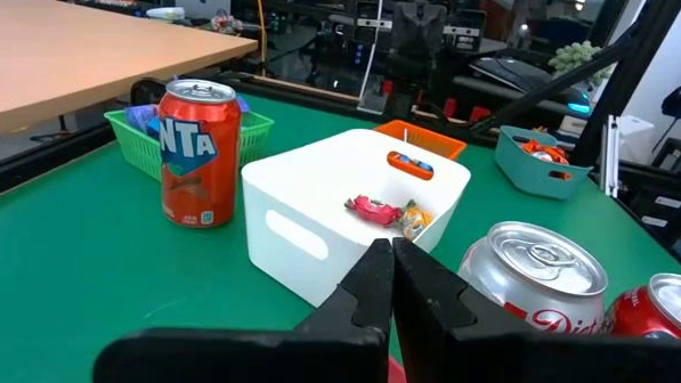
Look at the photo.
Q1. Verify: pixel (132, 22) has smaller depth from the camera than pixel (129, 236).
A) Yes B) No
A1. B) No

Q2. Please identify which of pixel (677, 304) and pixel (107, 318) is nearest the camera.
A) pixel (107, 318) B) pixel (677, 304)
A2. B) pixel (677, 304)

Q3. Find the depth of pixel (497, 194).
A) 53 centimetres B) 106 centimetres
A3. A) 53 centimetres

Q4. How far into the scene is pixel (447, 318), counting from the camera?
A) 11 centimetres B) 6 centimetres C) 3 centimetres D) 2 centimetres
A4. B) 6 centimetres

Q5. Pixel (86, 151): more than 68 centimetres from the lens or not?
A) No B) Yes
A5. A) No

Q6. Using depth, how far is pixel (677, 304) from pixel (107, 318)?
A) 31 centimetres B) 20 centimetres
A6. A) 31 centimetres

